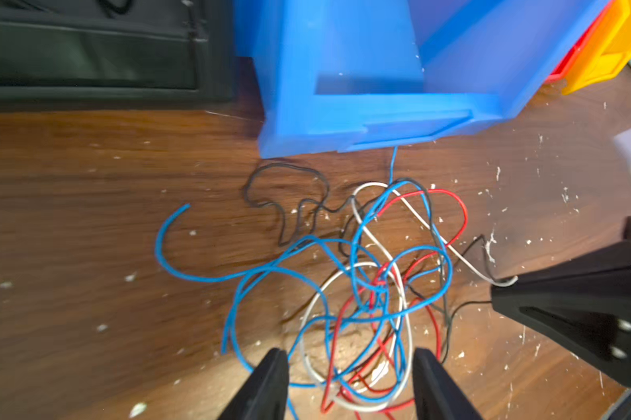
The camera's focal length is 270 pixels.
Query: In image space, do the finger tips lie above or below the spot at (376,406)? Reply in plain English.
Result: In the picture, the finger tips are above the spot at (376,406).
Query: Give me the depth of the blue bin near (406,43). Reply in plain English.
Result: Seen from the camera, the blue bin near (406,43) lies at a depth of 8.1 inches.
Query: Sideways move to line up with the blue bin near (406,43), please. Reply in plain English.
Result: The arm's lateral step to align the jaws with the blue bin near (406,43) is 1.8 inches to the right.
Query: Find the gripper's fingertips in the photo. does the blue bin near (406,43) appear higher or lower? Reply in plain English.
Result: The blue bin near (406,43) is higher in the photo.
